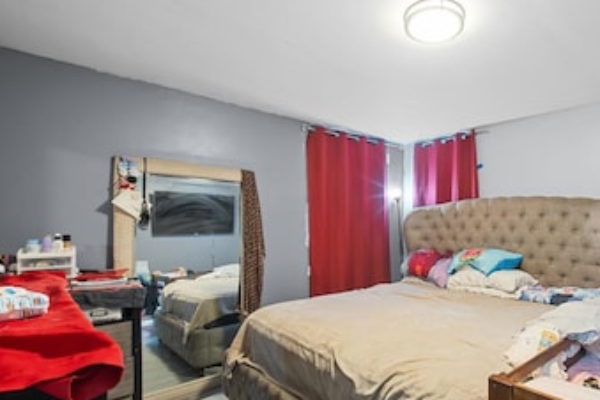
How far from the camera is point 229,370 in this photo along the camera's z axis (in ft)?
8.51

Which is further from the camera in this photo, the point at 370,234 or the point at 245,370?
the point at 370,234

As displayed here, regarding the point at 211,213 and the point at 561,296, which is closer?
the point at 561,296

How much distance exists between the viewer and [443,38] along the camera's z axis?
1793 millimetres

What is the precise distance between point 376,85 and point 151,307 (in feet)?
7.83

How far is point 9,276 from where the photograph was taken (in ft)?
7.50

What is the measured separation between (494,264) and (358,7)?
2215 mm

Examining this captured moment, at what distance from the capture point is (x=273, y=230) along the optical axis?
3.64m

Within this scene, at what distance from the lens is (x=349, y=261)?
12.9 feet

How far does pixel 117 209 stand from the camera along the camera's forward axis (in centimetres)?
304

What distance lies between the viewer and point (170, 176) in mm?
3194

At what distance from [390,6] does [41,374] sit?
1.83 metres

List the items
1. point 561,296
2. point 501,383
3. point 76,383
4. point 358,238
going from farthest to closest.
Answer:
point 358,238 → point 561,296 → point 501,383 → point 76,383

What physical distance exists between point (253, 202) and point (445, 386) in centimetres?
255

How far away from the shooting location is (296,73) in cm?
265

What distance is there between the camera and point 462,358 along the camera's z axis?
135 centimetres

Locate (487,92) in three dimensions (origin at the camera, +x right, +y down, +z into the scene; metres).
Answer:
(1.52, -0.85, 2.57)

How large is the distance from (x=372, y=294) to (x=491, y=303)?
939 millimetres

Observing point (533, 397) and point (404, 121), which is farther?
point (404, 121)

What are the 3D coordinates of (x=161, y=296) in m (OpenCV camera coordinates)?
(-0.98, 0.79, 3.20)

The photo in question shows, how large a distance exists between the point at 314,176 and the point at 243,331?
1.79 m

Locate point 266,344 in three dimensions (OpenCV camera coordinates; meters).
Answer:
(-0.15, 0.89, 2.23)

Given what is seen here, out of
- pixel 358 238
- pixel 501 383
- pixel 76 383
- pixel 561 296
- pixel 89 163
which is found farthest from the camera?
pixel 358 238
